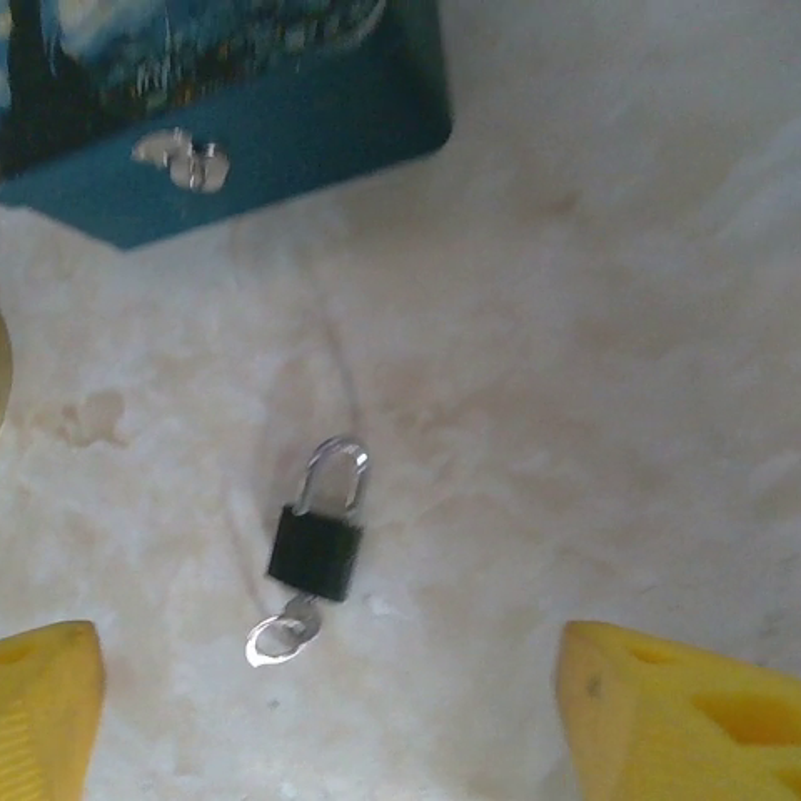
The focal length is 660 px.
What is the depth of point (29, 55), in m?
0.239
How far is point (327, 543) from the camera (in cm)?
23.4
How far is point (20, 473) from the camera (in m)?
0.324
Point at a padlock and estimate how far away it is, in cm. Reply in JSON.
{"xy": [316, 543], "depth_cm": 23.6}
